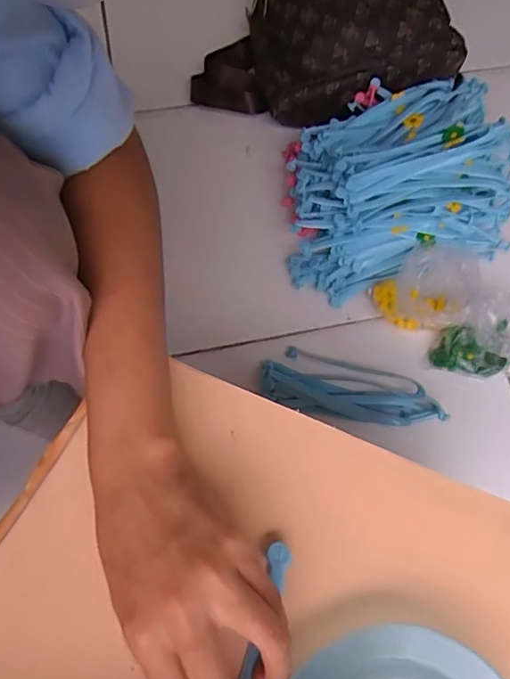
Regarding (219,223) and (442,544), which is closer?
(442,544)

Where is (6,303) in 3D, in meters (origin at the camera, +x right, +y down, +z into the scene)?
(-0.111, -0.016, 0.244)

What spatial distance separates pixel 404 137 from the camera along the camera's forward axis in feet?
1.96

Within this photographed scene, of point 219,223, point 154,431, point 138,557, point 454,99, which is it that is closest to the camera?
point 138,557

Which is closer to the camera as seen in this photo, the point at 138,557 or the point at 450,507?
the point at 138,557

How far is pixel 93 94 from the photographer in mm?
277

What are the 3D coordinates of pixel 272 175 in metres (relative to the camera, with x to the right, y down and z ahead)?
(0.026, -0.227, 0.737)

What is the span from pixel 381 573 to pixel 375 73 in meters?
0.60

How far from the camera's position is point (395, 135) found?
60.3cm

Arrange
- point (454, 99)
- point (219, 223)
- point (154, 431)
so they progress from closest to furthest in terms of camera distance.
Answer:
point (154, 431), point (454, 99), point (219, 223)

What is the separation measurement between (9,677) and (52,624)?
0.03m

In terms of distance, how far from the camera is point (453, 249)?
0.60 meters

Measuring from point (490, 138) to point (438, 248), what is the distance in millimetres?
124

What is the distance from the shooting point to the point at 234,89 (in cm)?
72.5

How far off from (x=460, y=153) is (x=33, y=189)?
45.9 cm

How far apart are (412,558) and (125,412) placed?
7.01 inches

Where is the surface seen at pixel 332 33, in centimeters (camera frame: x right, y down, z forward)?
(9.6, -37.5, 65.0)

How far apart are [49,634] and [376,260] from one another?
0.49 metres

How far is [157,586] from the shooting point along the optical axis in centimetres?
23.9

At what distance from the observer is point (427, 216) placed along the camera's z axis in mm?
579

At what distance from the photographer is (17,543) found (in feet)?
0.96

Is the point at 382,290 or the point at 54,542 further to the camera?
the point at 382,290

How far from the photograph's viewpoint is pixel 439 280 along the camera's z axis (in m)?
0.62
